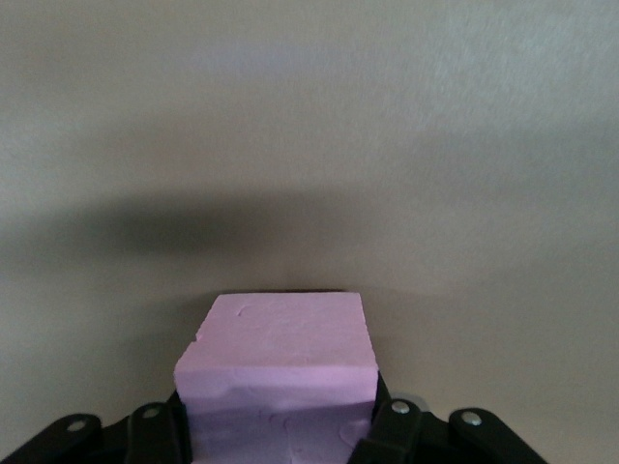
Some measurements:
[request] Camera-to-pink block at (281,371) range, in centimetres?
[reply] Depth: 11.1 centimeters.
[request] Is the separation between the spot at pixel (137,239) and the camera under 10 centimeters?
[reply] No.
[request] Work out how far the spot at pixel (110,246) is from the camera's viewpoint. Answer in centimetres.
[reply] 18.9 centimeters, roughly.
